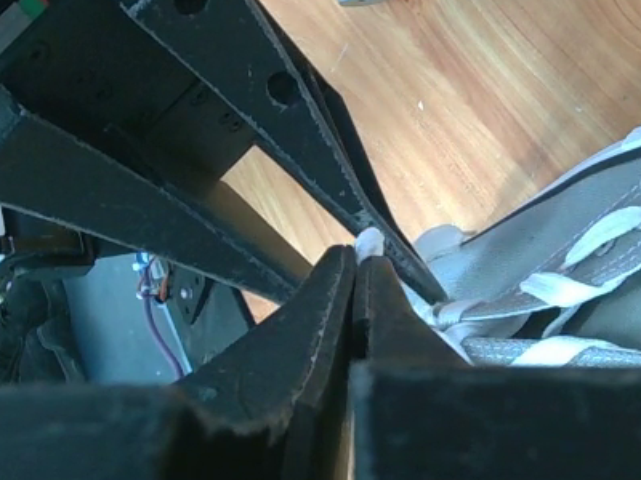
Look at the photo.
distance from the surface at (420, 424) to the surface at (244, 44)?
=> approx 13.0 centimetres
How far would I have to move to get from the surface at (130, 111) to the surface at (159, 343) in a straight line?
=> Roughly 50.1 centimetres.
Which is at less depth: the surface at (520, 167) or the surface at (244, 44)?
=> I'd say the surface at (244, 44).
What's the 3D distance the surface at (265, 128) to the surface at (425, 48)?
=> Somewhere around 16.7 centimetres.
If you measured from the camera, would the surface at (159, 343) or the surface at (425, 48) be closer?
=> Pretty sure it's the surface at (425, 48).
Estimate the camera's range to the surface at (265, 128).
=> It's roughly 16.4 centimetres from the lens.
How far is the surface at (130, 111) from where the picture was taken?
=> The surface at (130, 111) sits about 17.0 centimetres away.
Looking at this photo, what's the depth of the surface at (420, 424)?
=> It's 3.3 centimetres away.
